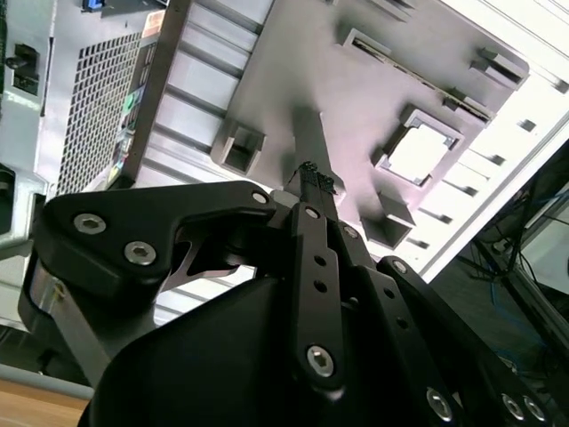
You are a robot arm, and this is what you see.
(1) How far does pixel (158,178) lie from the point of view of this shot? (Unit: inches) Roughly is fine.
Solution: It's roughly 14 inches from the lens.
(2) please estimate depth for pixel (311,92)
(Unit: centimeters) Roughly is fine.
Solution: Depth: 31 centimeters.
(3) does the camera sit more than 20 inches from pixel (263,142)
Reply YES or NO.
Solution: NO
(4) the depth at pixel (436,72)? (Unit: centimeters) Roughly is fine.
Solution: Around 30 centimeters.
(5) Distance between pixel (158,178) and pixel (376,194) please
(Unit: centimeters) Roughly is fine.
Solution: Best guess: 23 centimeters.
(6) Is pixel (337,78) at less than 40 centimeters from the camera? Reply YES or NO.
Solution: YES
